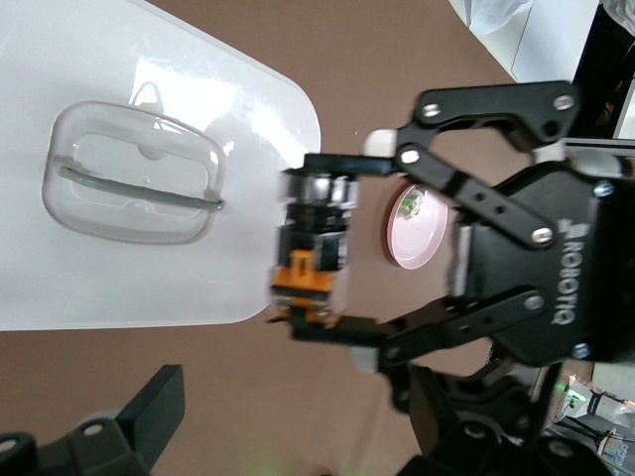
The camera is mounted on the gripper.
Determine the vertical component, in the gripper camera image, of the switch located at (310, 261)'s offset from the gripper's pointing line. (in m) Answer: up 0.056
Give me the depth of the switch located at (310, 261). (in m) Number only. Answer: 0.152
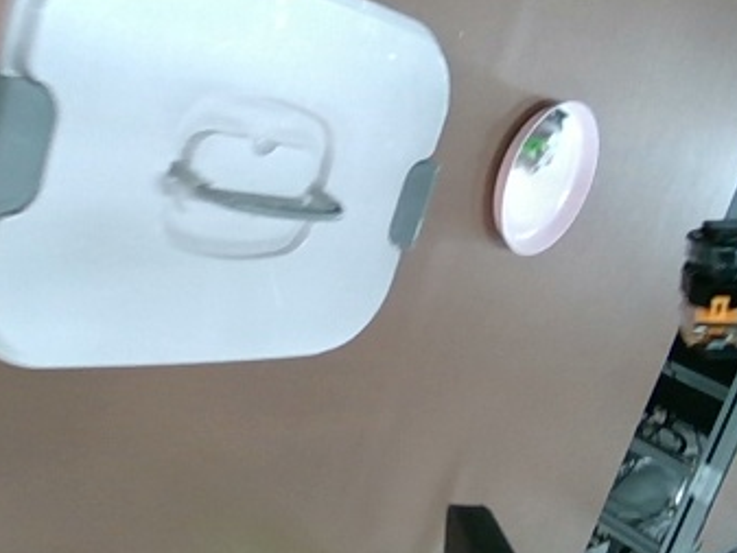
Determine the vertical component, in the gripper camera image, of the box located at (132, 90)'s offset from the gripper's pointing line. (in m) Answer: up 0.109
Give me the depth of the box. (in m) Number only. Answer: 0.427
